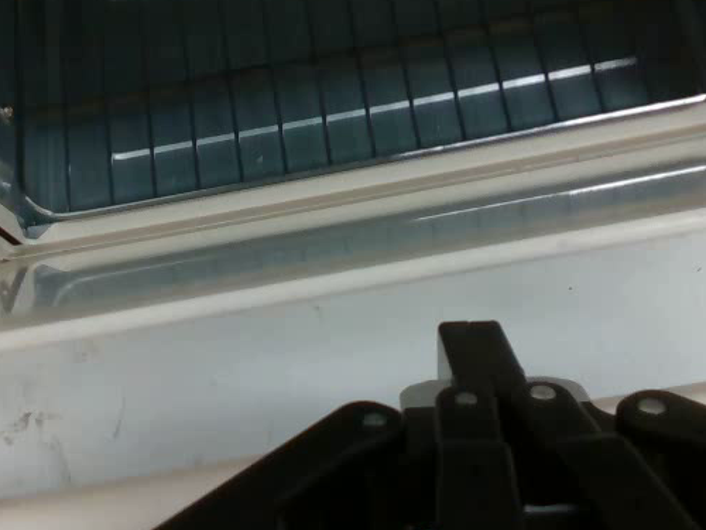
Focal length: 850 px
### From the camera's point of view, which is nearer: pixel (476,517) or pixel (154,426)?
That would be pixel (476,517).

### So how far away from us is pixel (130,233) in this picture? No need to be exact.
The camera is 18 inches from pixel (130,233).

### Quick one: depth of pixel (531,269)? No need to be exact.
19 inches from the camera.

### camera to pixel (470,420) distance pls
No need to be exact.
Estimated at 5 inches.

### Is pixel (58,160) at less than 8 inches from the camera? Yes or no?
no

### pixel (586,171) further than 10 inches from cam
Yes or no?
yes

